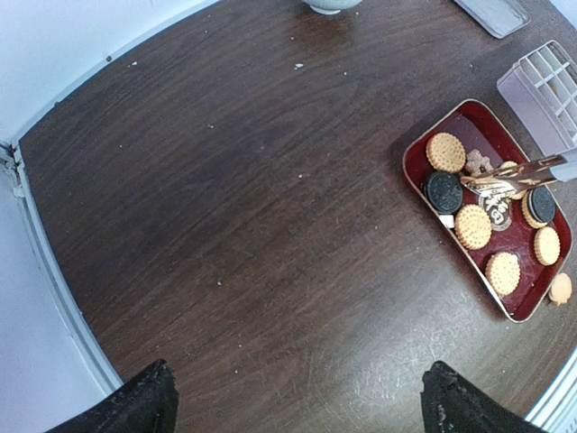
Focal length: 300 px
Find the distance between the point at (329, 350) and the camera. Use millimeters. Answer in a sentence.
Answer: The camera is 269 mm from the point at (329, 350).
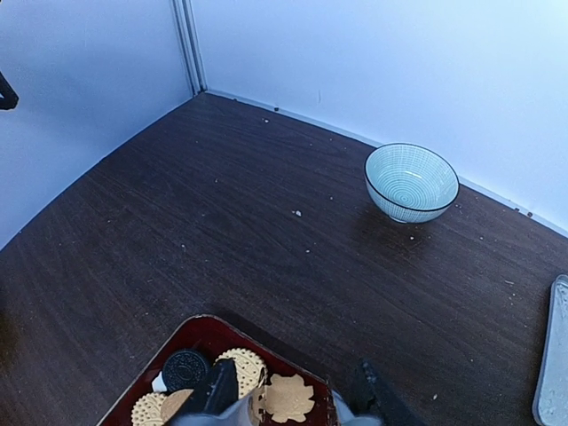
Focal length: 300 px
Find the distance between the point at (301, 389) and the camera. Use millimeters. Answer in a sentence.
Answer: The camera is 216 mm from the point at (301, 389).
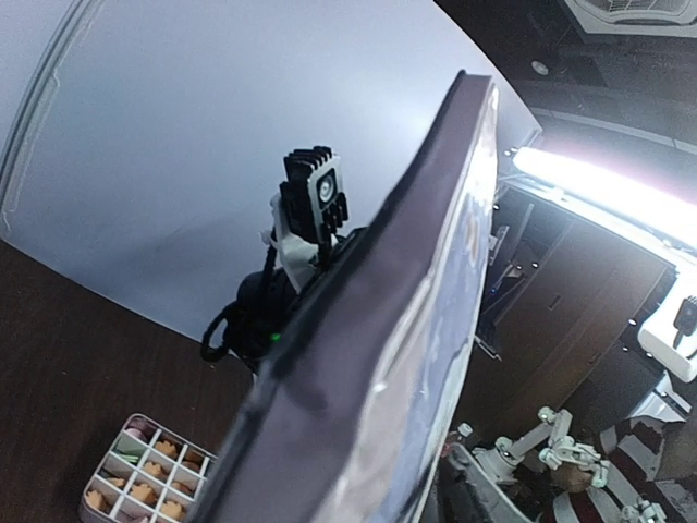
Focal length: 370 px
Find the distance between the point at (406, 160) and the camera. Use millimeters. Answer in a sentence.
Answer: The camera is 795 mm from the point at (406, 160).
